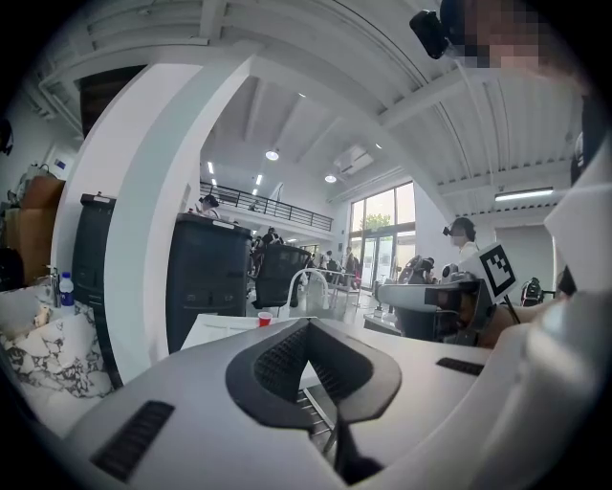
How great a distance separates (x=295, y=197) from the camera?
20.933 feet

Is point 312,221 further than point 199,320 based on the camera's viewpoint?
Yes

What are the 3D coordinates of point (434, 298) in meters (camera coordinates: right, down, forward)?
(0.148, 0.061, 0.129)

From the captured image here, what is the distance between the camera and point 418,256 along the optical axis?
2.672m

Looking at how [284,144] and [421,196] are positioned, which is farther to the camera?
[284,144]

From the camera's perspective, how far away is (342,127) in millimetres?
3875

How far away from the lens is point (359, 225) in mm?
5988

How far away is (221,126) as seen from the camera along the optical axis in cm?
408.9

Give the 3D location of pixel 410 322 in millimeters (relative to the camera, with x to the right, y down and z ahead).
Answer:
(139, 104, 155)

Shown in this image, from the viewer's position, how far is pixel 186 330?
63.1cm

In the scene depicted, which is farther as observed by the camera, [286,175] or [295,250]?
[286,175]

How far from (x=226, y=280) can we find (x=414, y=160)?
2.456 meters

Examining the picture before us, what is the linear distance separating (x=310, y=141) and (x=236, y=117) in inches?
110.73

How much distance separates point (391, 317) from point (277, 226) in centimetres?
532.2

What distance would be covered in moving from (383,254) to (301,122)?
17.680 ft

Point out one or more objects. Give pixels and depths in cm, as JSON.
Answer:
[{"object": "red cup", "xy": [266, 319], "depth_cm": 66.2}]

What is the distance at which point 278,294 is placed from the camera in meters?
1.322

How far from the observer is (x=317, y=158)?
5.365 meters
